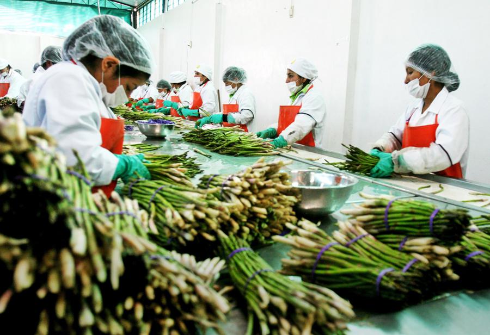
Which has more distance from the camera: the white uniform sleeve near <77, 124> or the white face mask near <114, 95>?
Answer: The white face mask.
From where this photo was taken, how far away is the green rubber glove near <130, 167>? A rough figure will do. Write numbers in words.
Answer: Five feet.
